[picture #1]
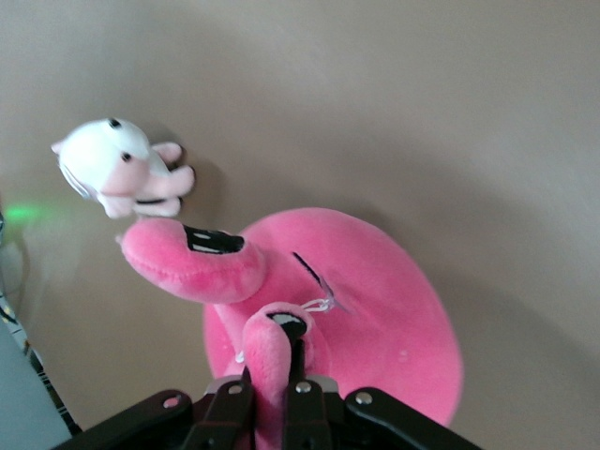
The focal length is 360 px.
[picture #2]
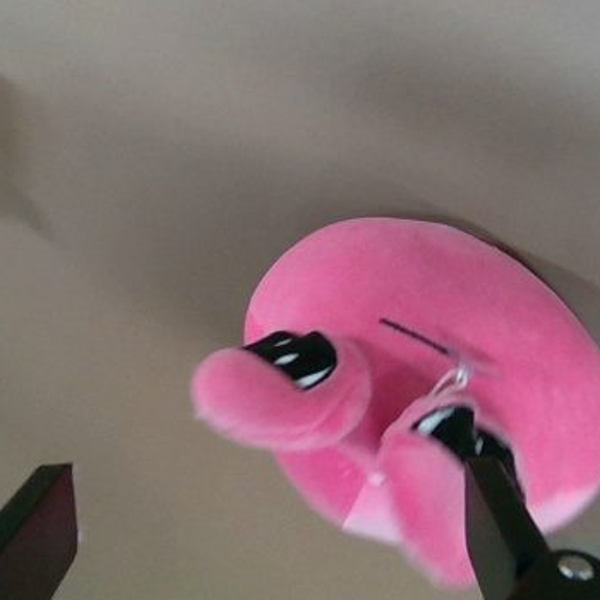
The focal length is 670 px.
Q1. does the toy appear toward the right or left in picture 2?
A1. right

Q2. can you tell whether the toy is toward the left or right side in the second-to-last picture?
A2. left

